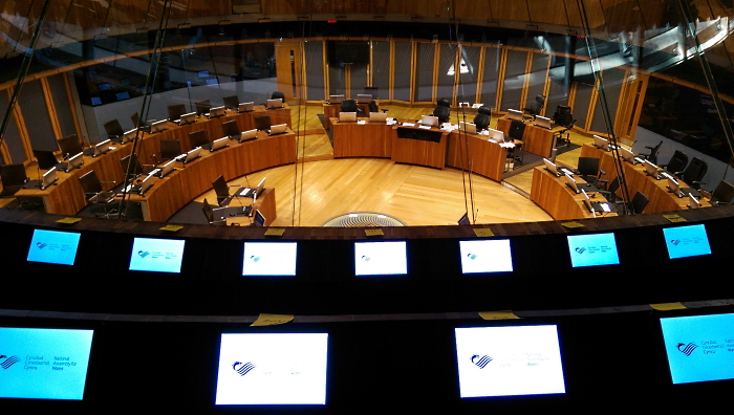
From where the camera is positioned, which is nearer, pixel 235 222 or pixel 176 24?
pixel 235 222

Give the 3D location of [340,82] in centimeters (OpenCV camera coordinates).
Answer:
(-83, -391, 1433)

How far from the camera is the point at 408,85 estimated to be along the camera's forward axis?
14.5m

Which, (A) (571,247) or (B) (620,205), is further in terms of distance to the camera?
(B) (620,205)

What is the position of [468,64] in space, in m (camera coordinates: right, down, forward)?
(3.10, -4.38, 14.07)

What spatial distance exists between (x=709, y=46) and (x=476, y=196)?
437 centimetres

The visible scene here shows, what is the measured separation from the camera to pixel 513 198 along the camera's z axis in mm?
8195

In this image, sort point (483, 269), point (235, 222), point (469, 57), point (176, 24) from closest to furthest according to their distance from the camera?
point (483, 269)
point (235, 222)
point (176, 24)
point (469, 57)

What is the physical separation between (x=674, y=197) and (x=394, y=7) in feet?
30.3

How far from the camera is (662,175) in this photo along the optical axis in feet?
22.5

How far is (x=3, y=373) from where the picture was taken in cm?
195

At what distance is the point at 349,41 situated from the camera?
44.8ft

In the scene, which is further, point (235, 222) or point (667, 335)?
point (235, 222)

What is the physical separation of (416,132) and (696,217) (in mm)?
6944

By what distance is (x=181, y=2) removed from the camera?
10992 mm

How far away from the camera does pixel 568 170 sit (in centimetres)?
741

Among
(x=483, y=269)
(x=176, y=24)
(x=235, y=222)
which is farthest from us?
(x=176, y=24)

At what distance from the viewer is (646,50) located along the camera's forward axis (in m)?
9.52

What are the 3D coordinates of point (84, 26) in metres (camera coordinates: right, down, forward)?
(-5.74, -3.67, 9.33)

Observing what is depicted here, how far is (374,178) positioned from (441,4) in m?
6.37

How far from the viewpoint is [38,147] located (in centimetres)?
955

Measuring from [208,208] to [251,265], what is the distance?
3429 millimetres

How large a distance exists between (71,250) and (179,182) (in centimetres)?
503
